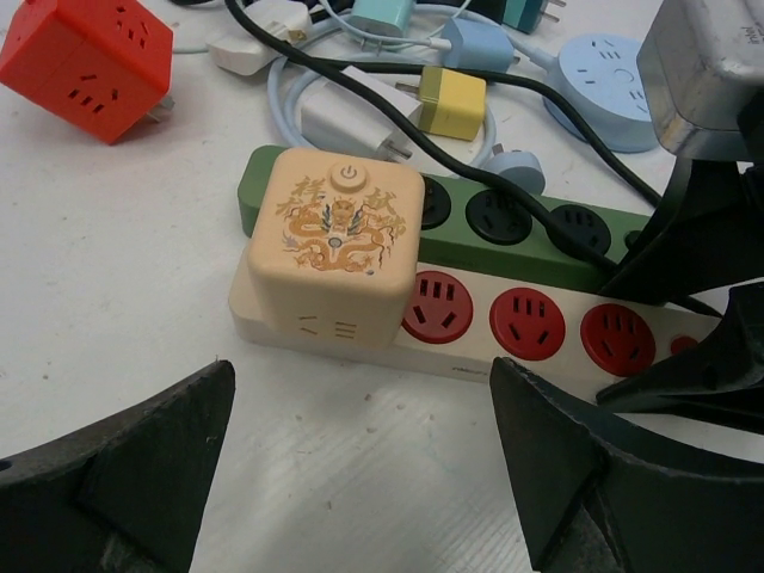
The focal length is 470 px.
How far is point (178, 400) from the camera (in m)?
0.11
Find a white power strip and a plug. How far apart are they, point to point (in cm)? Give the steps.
White power strip: at (466, 358), depth ≈ 20.9 cm
Plug: at (340, 122), depth ≈ 27.4 cm
Gap across the image ≈ 14.4 cm
Depth gap = 27.4 − 20.9 = 6.5 cm
Total distance = √(gap across the image² + depth gap²) = √(14.4² + 6.5²) = 15.8 cm
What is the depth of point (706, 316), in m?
0.23
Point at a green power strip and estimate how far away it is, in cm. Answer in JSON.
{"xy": [451, 245], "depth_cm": 24.0}
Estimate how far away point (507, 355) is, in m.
0.21
